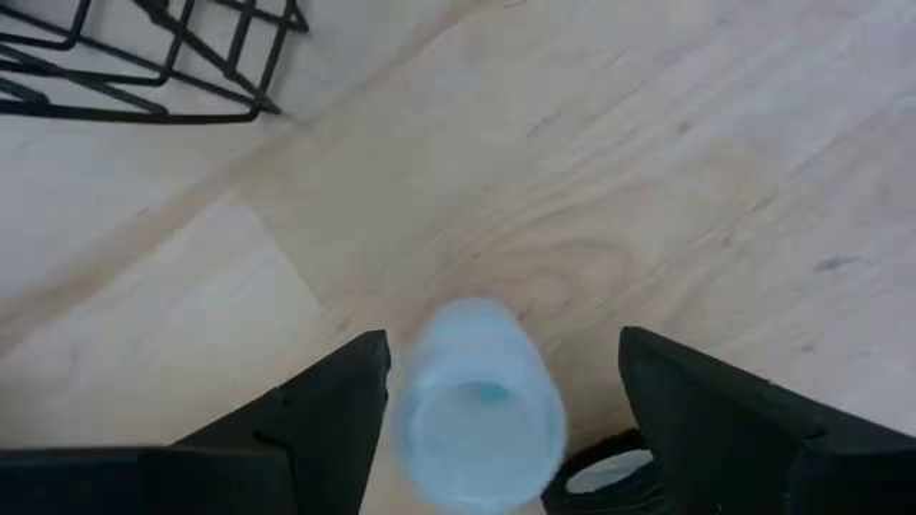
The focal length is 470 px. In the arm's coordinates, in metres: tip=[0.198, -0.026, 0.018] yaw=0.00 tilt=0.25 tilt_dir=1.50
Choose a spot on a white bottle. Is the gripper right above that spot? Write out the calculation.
White bottle: at (452, 448)
Spot straight below the gripper: (504, 343)
Error right in the picture ≈ -0.012 m
Error up in the picture ≈ -0.018 m
Picture right, in the arm's axes = (cos(yaw), sin(yaw)) = (cos(0.00), sin(0.00)) = (1.000, 0.000)
Picture up, in the arm's axes = (-sin(yaw), cos(yaw)) = (0.000, 1.000)
Move = error right × picture right + error up × picture up = -0.012 × (1.000, 0.000) + (-0.018) × (0.000, 1.000) = (-0.012, -0.018) m
New position = tip + move = (0.198, -0.026) + (-0.012, -0.018) = (0.186, -0.044) m
Distance to move = √((-0.012)² + (-0.018)²) = 0.022 m
Lined up (within 0.02 m)? 0.022 ≥ 0.02, so no
